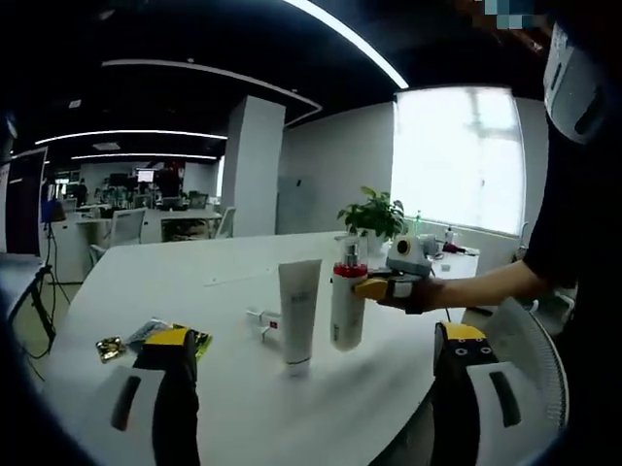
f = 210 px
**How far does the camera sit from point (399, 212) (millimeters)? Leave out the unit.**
1130

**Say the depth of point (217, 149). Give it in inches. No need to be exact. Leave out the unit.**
208

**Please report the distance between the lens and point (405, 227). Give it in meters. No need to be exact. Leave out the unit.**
1.15

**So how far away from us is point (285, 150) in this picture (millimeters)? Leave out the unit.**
4281

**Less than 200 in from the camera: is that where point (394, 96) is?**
yes

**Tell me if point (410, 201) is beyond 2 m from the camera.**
yes

